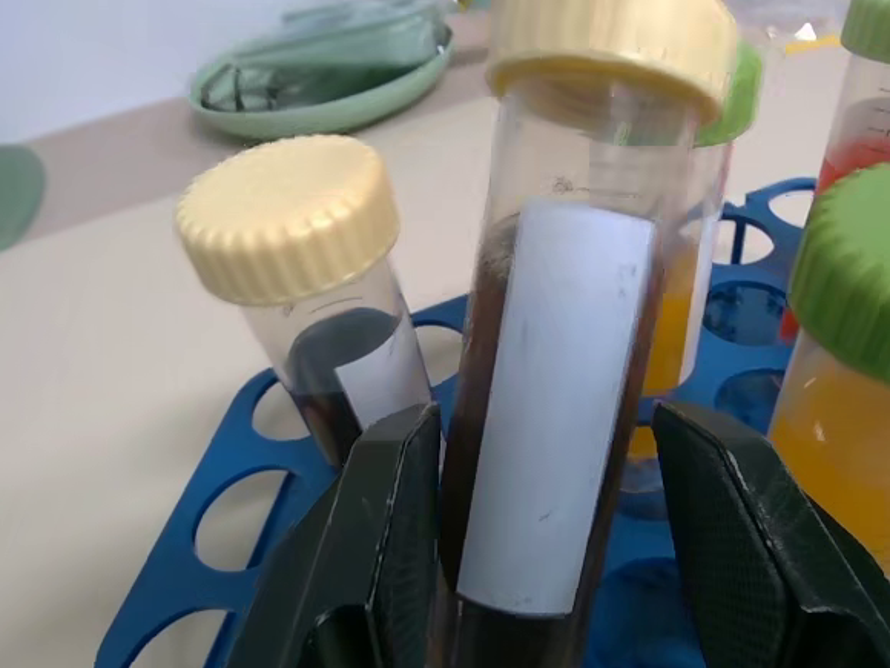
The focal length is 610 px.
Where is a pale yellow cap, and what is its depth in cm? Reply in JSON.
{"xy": [287, 221], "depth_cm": 9.3}
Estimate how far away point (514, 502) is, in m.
0.09
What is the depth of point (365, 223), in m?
0.10
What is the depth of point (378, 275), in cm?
10.3
